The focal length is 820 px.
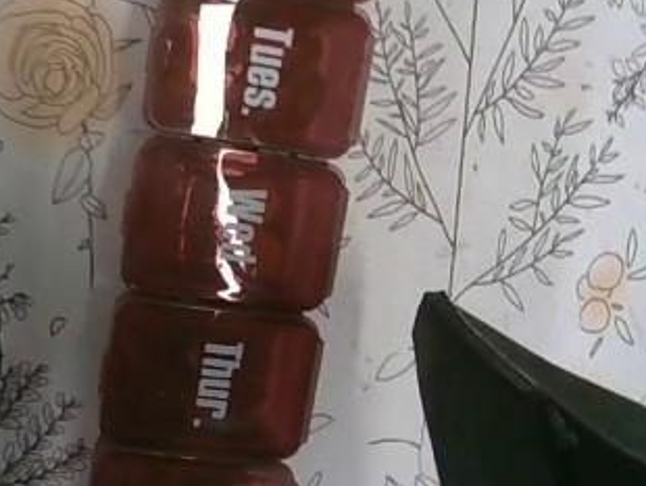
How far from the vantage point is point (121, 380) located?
0.473ft

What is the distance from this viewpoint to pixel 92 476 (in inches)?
5.81

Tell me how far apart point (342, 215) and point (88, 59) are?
59 millimetres

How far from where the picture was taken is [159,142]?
14.1 centimetres

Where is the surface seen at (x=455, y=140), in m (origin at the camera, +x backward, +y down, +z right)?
(-0.183, -0.022, 0.028)

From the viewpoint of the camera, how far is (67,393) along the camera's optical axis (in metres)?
0.17

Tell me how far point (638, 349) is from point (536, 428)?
0.388ft

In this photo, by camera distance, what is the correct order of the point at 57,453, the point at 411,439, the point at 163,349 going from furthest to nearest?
1. the point at 411,439
2. the point at 57,453
3. the point at 163,349

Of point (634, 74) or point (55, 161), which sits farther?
point (634, 74)

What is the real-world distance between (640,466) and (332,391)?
106mm

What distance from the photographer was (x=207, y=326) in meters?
0.15

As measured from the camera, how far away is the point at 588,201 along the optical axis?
0.20 meters

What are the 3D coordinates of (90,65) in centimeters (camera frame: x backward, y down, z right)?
(-15.7, -3.5, -4.6)

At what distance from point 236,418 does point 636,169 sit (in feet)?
0.36

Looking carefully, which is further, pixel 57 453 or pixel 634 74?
pixel 634 74

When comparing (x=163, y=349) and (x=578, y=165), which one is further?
(x=578, y=165)

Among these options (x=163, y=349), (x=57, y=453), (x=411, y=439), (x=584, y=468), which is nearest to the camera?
(x=584, y=468)

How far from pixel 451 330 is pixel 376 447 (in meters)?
0.07

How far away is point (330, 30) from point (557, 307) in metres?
0.09

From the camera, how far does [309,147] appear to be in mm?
149

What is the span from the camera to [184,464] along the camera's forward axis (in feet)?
0.49

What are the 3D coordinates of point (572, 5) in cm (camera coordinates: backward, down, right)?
(-18.7, -5.3, 5.4)

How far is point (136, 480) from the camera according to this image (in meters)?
0.15
